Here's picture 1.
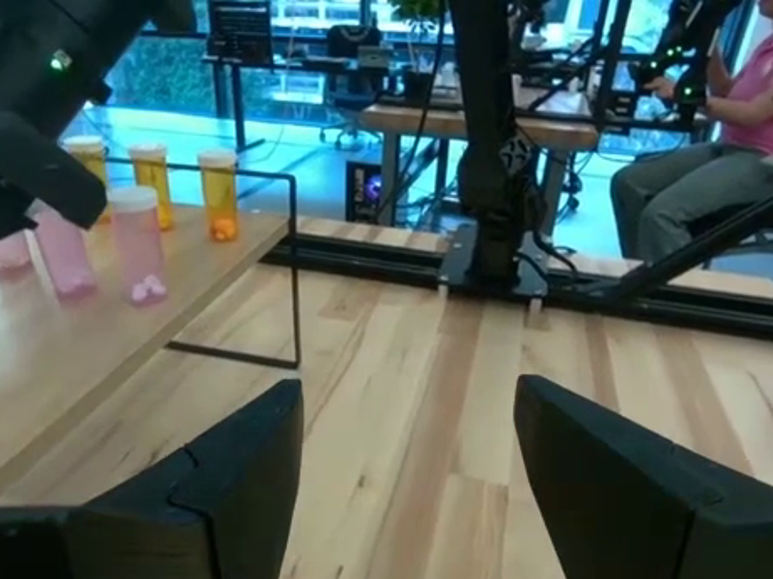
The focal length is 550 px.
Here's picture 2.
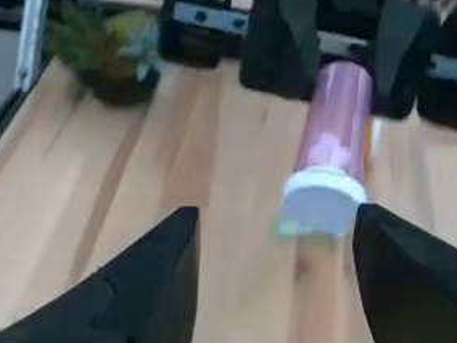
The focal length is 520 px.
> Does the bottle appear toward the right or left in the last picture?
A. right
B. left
A. right
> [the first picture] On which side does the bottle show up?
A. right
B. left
B. left
